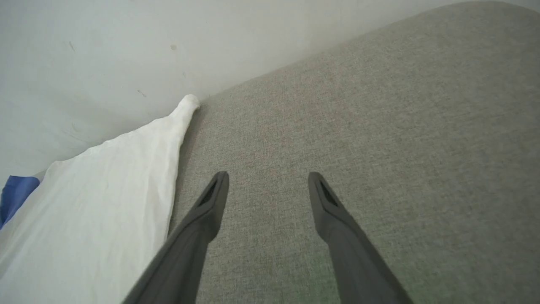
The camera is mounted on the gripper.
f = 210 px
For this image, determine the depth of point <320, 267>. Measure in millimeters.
Close to 121 mm.
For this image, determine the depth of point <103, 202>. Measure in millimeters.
Close to 231 mm.
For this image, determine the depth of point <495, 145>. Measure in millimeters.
Close to 125 mm.
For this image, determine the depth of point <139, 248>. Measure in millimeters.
Close to 170 mm.
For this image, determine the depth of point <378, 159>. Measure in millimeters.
Close to 146 mm.
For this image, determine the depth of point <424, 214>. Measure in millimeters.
Close to 118 mm.
